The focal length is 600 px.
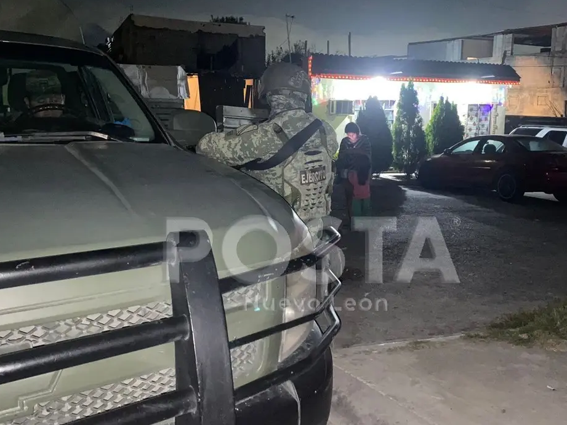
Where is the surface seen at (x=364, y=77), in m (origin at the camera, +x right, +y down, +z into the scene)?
(2.72, -4.53, 19.91)

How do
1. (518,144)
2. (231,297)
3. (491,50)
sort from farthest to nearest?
(491,50) → (518,144) → (231,297)

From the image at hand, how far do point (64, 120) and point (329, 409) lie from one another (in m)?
2.05

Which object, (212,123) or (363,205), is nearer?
(212,123)

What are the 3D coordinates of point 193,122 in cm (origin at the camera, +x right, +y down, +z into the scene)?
(-56, -56, 372)

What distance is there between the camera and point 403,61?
22.6 metres

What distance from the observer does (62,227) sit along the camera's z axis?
1.91 m

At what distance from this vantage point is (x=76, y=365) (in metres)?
1.70

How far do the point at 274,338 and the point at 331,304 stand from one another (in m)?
0.49

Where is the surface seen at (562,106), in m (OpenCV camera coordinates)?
(13.34, -5.10, 28.12)

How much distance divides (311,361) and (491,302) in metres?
3.88

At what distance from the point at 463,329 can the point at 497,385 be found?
4.07ft

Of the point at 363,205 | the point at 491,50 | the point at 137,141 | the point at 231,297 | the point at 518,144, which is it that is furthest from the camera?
the point at 491,50

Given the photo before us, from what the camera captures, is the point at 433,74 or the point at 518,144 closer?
the point at 518,144

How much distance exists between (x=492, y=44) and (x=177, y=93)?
23.9m

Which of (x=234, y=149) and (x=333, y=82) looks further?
(x=333, y=82)

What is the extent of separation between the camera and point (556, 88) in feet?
92.3

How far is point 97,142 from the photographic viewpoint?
3003mm

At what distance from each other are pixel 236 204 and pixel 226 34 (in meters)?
17.8

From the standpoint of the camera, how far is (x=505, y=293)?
5.96m

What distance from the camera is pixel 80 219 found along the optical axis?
1.97 metres

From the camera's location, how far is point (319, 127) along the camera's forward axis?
3.97 meters

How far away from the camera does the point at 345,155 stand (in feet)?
28.7
